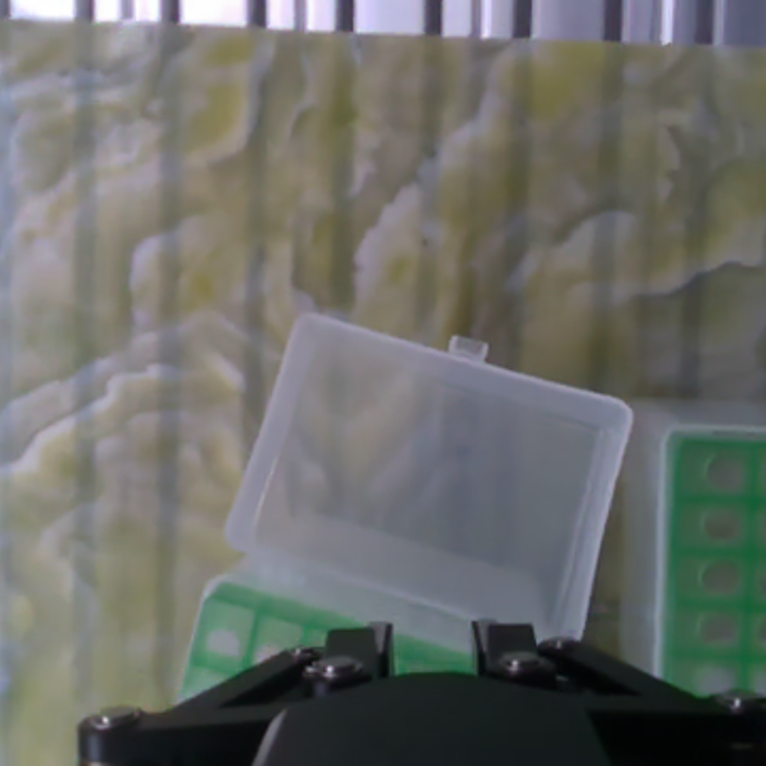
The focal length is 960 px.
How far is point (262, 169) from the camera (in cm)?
43.8
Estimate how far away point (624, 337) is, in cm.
43.3
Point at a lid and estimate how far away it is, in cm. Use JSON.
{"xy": [428, 481], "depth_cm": 44.3}
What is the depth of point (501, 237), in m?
0.433
